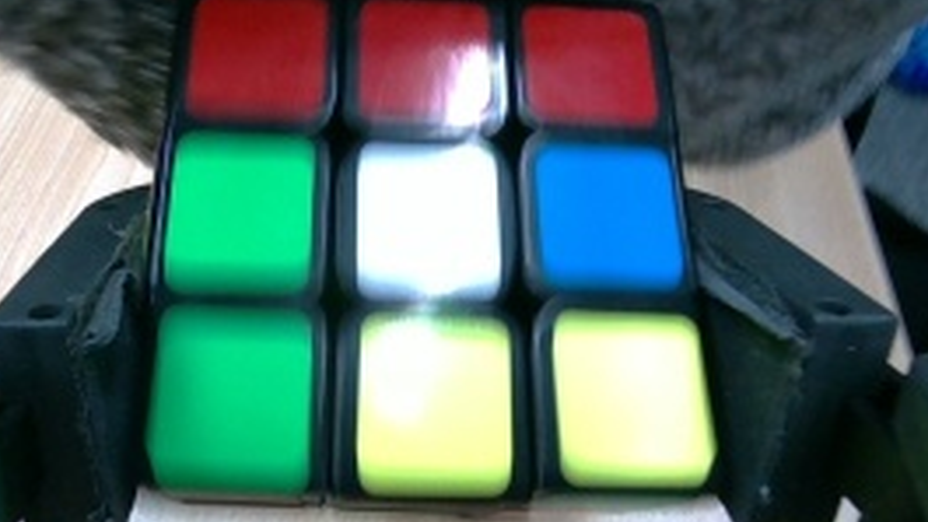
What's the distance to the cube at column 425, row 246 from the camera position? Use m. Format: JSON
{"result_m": 0.080}
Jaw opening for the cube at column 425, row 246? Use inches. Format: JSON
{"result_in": 0.6}
